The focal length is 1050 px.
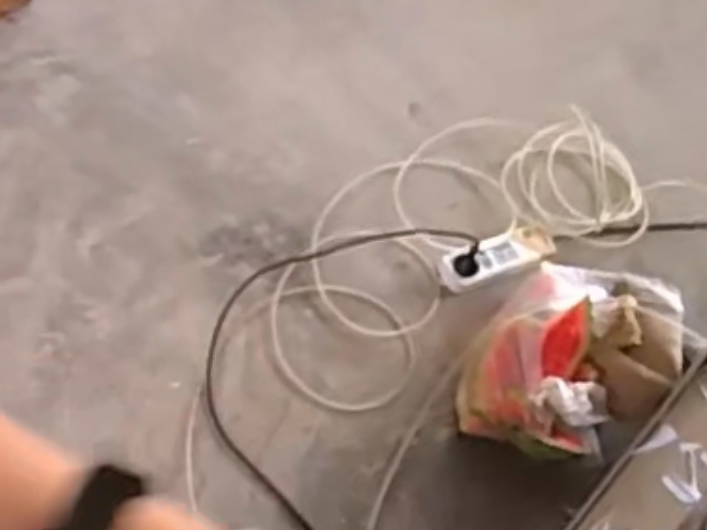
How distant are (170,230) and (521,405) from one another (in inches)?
24.15

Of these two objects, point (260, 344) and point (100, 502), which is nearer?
point (100, 502)

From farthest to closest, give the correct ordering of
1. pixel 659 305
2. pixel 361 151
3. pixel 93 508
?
pixel 361 151, pixel 659 305, pixel 93 508

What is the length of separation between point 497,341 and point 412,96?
55.6 cm

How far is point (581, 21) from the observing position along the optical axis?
6.551ft

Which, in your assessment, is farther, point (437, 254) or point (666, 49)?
point (666, 49)

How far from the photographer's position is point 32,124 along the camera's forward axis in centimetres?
169.4

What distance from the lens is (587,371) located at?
57.13 inches

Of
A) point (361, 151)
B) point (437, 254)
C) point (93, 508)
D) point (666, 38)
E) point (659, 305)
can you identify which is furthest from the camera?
point (666, 38)

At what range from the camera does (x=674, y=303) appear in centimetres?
146.4

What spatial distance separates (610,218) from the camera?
174.5 centimetres

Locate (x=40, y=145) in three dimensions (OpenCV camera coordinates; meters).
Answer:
(-0.515, -0.197, 1.698)

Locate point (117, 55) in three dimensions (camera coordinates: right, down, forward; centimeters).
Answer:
(-40.6, -36.2, 178.7)

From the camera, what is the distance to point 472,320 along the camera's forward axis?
62.97 inches

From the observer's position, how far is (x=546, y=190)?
1.752m

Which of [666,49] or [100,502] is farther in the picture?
[666,49]

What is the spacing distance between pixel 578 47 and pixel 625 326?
0.693 metres

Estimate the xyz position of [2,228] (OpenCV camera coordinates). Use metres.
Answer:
(-0.557, -0.058, 1.636)

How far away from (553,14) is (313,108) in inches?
20.57

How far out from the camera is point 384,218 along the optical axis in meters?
1.660

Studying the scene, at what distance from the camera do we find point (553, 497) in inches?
57.32

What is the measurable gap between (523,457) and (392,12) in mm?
892

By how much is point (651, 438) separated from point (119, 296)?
2.590 ft
